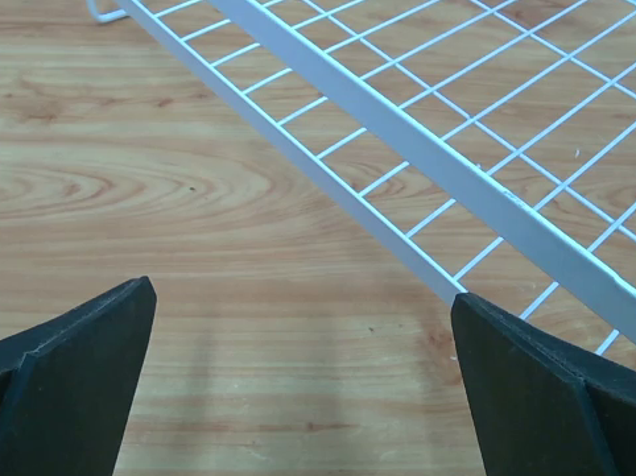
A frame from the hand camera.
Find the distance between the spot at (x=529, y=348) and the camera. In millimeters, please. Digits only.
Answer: 101
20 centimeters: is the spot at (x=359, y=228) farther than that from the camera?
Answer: Yes.
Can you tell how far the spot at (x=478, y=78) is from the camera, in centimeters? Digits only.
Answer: 34.2
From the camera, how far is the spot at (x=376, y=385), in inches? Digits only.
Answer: 8.7
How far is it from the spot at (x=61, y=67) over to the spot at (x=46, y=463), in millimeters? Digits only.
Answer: 290
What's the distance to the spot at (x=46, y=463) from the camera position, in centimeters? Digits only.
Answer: 9.0
